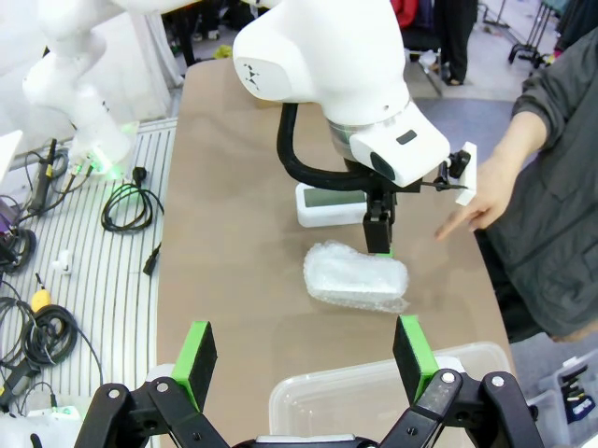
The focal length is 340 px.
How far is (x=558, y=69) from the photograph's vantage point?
0.450m

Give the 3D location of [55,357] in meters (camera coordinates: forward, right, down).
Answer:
(0.595, -0.557, 0.290)

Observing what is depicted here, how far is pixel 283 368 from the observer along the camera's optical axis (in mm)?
495

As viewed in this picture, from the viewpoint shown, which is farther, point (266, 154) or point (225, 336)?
point (266, 154)

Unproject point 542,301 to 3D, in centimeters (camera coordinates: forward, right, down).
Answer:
(57.1, 50.6, 14.8)

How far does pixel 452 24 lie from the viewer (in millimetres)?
1872

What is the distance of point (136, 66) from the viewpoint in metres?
1.665

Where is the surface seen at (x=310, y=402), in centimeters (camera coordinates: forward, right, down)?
(44.1, 1.6, 24.3)

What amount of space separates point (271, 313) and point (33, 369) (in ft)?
1.963

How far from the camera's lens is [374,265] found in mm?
487

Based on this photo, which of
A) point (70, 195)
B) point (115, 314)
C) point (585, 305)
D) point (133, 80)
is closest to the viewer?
point (585, 305)

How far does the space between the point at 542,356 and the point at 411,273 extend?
4.393ft

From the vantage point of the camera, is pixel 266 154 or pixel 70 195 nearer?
pixel 266 154

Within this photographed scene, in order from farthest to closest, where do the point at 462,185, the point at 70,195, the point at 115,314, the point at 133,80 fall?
1. the point at 133,80
2. the point at 70,195
3. the point at 115,314
4. the point at 462,185

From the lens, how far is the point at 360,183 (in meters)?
0.351

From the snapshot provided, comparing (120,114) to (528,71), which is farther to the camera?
(528,71)

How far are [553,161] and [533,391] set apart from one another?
1286 millimetres

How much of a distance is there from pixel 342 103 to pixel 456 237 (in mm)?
431

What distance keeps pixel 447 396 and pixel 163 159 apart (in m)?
0.957

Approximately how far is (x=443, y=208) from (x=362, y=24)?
0.485 m

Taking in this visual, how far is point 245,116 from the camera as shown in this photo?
0.780 meters

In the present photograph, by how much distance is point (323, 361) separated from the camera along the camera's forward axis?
0.498 meters

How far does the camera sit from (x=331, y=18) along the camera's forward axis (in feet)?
0.736
